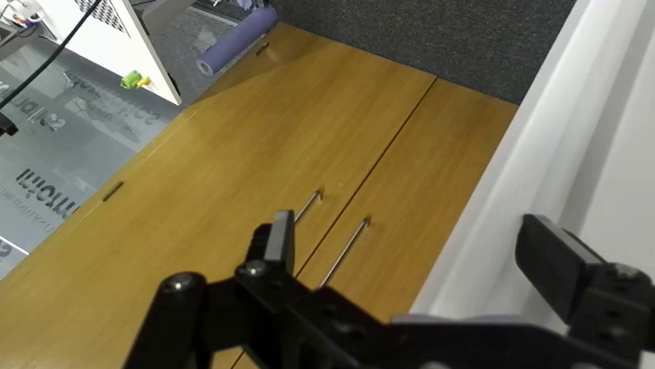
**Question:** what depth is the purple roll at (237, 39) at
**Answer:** approximately 198 centimetres

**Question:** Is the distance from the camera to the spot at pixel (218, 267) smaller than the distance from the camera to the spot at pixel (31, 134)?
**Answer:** yes

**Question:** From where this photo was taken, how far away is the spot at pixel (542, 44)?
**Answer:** approximately 143 centimetres

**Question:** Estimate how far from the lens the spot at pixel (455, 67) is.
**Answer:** approximately 171 centimetres

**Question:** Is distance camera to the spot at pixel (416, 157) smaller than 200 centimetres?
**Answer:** yes

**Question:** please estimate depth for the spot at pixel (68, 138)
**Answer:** approximately 205 centimetres

